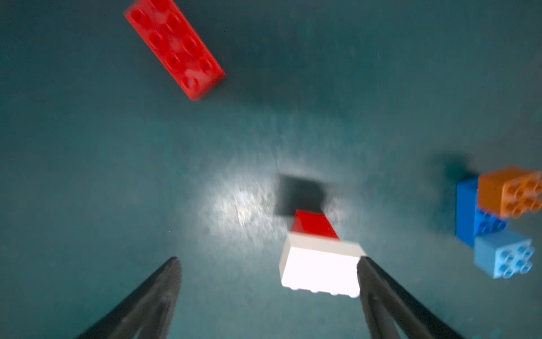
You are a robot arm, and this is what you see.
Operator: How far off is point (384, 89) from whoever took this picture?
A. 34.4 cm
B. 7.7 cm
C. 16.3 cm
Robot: C
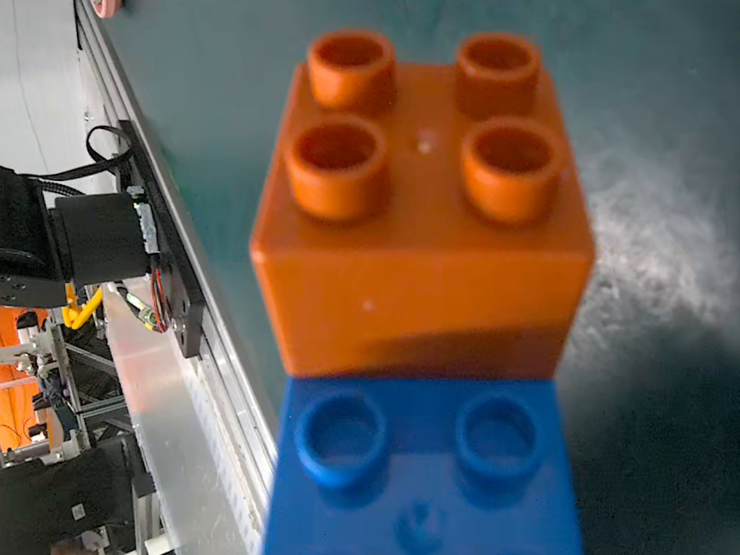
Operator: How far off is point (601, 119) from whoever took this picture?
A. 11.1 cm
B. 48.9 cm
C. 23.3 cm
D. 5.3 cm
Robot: A
